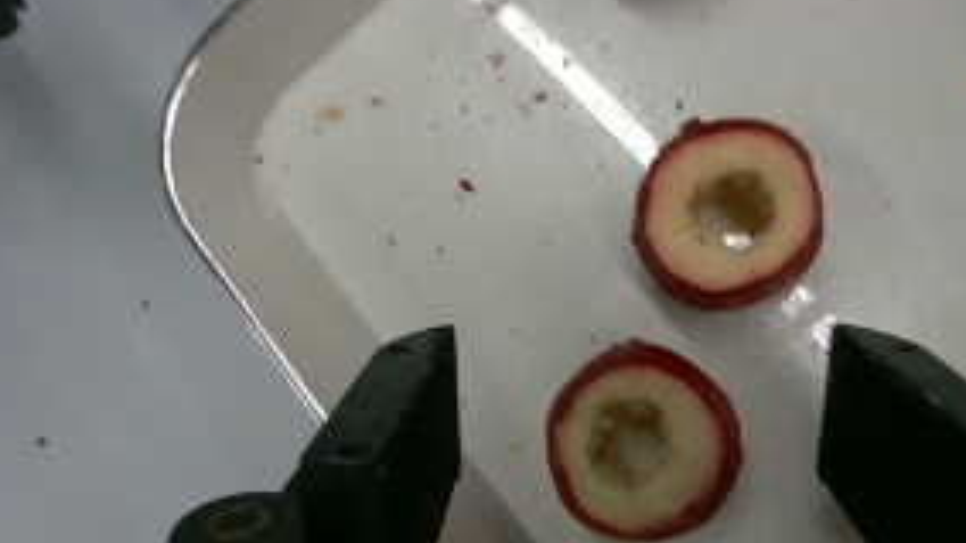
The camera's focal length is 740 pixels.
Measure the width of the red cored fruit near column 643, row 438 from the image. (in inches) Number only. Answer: 1.1
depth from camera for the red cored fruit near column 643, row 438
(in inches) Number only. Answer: 4.5
